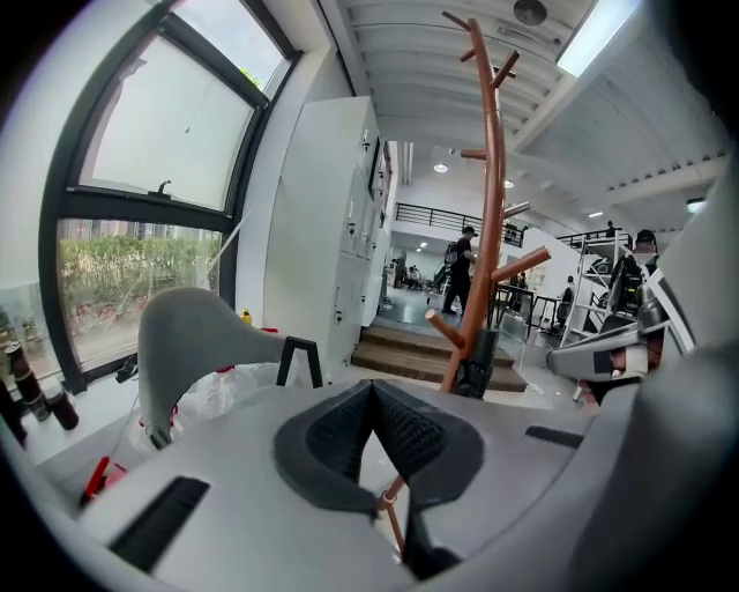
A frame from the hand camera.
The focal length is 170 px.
Tell which is farther away: the spot at (357, 245) or the spot at (326, 335). Answer: spot at (357, 245)
Tell which is farther away: the spot at (295, 378) or the spot at (361, 193). Answer: spot at (361, 193)
Tell which is farther away: the spot at (224, 408) or the spot at (491, 341). Answer: spot at (224, 408)
Checking: how far is the spot at (425, 199) from my camera right now? In millimeters, please. Answer: 5691
